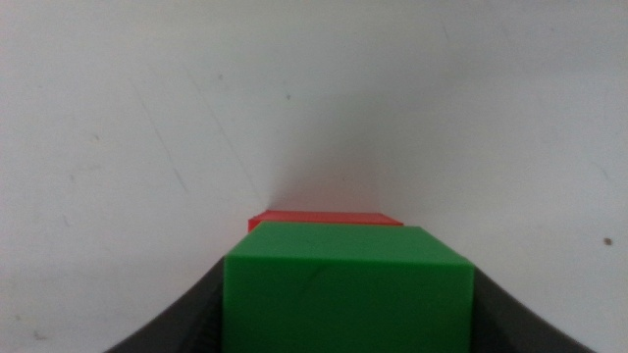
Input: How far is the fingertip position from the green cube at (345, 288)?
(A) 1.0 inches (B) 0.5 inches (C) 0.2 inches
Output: A
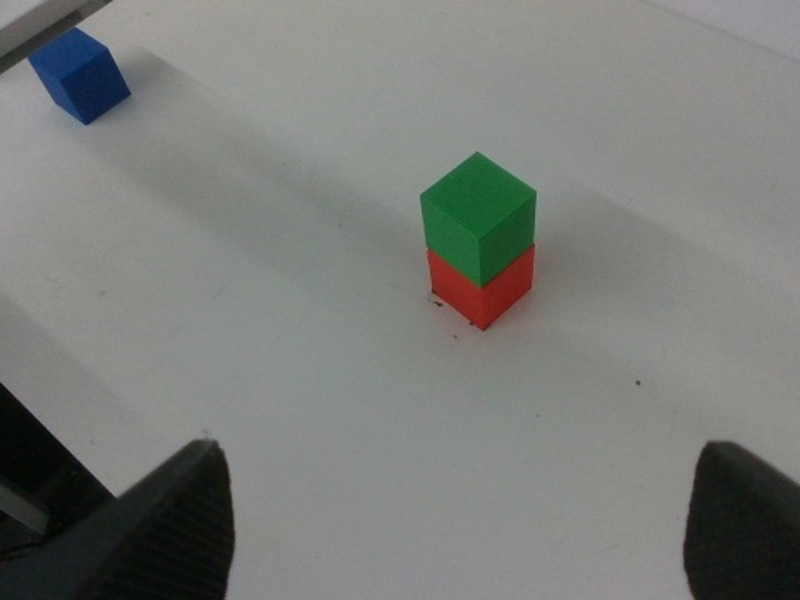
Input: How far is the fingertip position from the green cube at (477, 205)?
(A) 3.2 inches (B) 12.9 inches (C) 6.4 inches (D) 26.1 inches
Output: B
